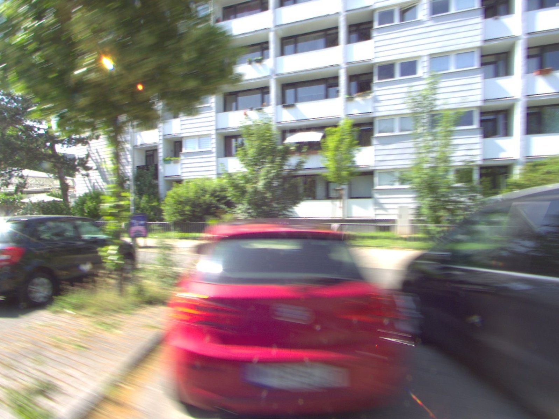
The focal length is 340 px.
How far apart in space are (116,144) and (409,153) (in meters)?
15.5

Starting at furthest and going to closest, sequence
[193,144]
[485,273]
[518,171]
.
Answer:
1. [193,144]
2. [518,171]
3. [485,273]

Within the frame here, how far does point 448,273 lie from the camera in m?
3.41

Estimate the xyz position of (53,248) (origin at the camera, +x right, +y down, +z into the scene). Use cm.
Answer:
(-405, 67, 590)

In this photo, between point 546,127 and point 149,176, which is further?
point 149,176

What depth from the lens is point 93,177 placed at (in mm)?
28529

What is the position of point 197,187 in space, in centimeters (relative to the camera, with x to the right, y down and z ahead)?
(-399, -103, 1638)

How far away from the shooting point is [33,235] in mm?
5514

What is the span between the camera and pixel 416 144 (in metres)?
14.3

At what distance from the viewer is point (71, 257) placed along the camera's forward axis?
20.2 ft

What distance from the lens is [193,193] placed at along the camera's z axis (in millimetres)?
15640

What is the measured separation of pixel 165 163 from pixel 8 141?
30.1 ft

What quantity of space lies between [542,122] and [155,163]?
21554mm

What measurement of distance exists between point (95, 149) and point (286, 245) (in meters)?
30.6

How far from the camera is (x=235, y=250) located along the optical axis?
2.46 meters

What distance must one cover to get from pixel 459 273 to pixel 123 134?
16.5 feet

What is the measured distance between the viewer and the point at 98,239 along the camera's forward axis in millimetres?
7012

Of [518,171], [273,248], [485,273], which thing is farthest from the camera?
[518,171]

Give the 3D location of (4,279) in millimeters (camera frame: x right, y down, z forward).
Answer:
(-4201, 1024, 4954)

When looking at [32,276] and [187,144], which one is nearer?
[32,276]

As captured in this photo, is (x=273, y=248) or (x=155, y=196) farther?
(x=155, y=196)

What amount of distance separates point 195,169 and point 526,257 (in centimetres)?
2058

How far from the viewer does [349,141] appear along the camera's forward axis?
14.0 metres
